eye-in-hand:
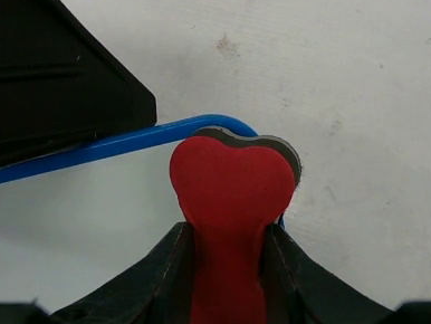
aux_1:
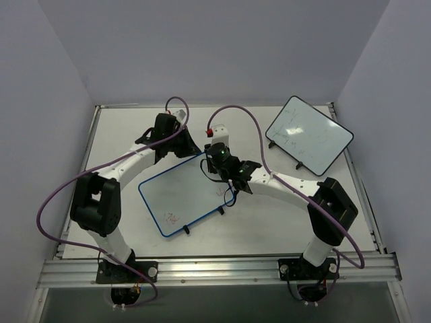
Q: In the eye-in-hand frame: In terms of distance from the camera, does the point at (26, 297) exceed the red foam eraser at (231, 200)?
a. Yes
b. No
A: a. Yes
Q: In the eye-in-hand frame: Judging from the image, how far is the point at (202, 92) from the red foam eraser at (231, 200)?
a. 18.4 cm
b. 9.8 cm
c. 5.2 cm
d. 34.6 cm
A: a. 18.4 cm
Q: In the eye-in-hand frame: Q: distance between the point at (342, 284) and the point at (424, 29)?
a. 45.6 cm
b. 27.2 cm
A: b. 27.2 cm
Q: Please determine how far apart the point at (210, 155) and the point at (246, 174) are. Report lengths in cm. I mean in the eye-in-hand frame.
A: 1.2 cm
